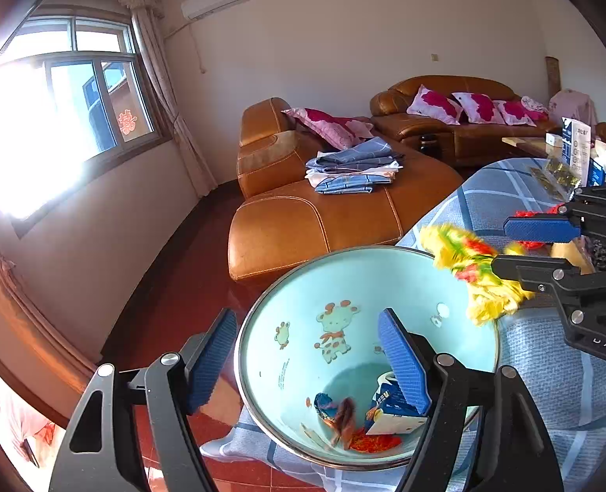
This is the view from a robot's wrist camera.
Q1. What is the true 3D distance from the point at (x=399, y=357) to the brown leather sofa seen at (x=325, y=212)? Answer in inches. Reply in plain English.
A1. Roughly 30.1 inches.

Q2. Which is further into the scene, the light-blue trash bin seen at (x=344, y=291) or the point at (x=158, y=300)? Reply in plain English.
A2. The point at (x=158, y=300), by depth.

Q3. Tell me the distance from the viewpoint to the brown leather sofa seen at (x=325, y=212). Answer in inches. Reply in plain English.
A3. Its depth is about 32.7 inches.

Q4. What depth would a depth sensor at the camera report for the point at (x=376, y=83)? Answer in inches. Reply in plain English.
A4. Somewhere near 80.3 inches.

